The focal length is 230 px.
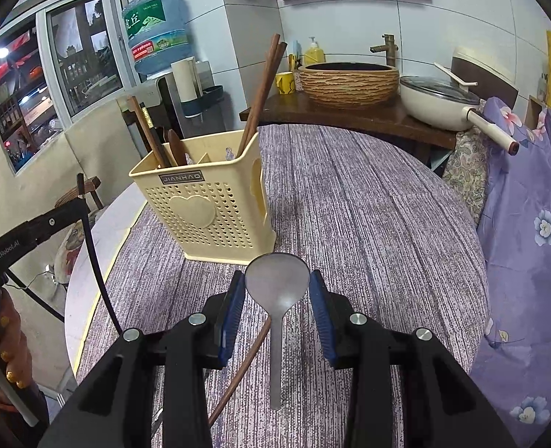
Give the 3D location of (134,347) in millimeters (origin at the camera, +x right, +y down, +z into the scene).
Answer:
(-49, 43, 59)

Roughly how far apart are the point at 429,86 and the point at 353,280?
60.4cm

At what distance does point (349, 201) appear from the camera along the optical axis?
344mm

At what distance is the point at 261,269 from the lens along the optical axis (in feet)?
0.399

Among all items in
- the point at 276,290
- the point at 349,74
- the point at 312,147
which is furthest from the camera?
the point at 349,74

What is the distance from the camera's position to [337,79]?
569 mm

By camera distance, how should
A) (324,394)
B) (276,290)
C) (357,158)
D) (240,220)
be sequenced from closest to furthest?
(276,290) → (324,394) → (240,220) → (357,158)

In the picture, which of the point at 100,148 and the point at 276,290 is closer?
the point at 276,290

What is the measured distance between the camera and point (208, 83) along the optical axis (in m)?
0.813

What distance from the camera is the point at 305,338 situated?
211 mm

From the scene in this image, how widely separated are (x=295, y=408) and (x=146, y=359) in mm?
170

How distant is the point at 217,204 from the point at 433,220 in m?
0.307

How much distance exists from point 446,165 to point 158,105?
1012 millimetres

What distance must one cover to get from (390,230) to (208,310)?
0.277 metres

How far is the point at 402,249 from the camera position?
0.863 ft

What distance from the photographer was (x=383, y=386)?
4.6 cm

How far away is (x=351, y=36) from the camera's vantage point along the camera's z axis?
2.353 feet

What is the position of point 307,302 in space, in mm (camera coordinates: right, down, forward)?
(35, 88, 241)

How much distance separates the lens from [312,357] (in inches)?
7.66

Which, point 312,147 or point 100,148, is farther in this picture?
point 100,148

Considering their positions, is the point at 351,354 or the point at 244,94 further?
the point at 244,94

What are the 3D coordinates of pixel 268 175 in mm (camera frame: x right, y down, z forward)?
(-14, -94, 433)

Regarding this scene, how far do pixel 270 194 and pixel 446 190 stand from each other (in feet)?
1.068
